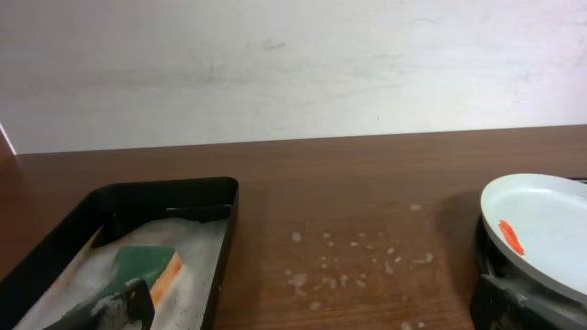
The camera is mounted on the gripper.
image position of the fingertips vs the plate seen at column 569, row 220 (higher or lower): lower
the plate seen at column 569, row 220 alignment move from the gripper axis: right 29.2cm / down 12.9cm
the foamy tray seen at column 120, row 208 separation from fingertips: 39.2cm
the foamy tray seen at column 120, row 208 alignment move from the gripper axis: left 24.1cm / down 13.7cm
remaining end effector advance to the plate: 23.8cm
